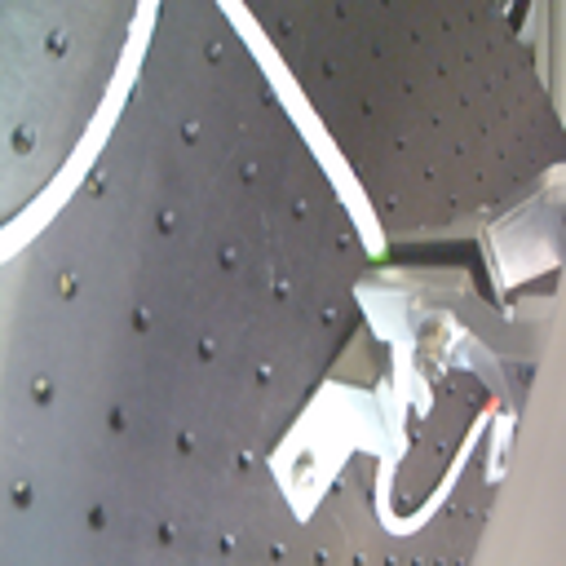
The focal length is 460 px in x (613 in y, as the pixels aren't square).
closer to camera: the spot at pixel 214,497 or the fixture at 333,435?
the spot at pixel 214,497
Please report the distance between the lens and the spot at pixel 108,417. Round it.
13 cm
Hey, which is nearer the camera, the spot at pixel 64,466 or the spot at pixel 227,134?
the spot at pixel 64,466
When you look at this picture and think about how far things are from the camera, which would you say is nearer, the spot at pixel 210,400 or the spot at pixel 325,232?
the spot at pixel 210,400
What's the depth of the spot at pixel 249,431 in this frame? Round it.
16 cm
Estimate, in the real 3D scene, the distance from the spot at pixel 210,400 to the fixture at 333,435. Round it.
5 cm
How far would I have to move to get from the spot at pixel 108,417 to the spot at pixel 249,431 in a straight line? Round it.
5 cm
